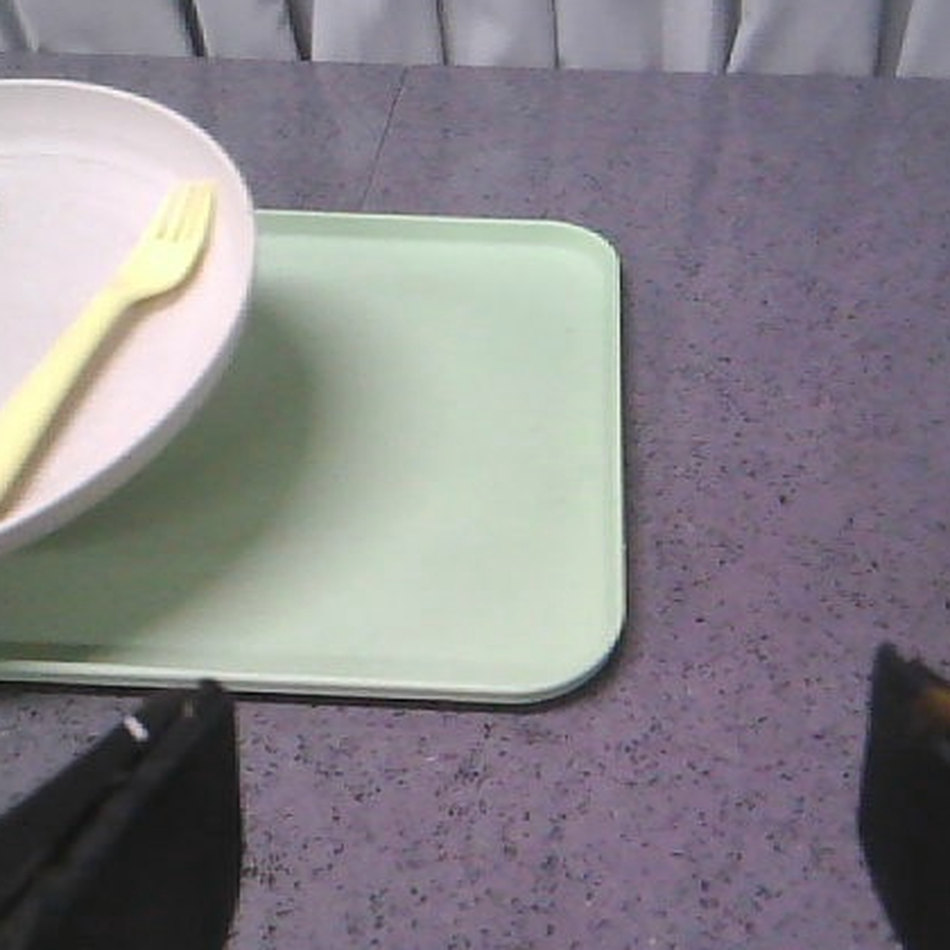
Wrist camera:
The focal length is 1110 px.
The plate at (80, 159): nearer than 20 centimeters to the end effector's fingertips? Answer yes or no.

No

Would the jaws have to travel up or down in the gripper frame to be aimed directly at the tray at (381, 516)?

To aim directly at the tray at (381, 516), the end effector must shift, in its own frame, down.

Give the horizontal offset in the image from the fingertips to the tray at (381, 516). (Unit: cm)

Roughly 5.5 centimeters to the left for the tray at (381, 516).

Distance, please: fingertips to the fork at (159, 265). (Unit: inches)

The fingertips are 13.2 inches from the fork at (159, 265).

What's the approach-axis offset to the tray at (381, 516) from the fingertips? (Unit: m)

0.265 meters ahead.

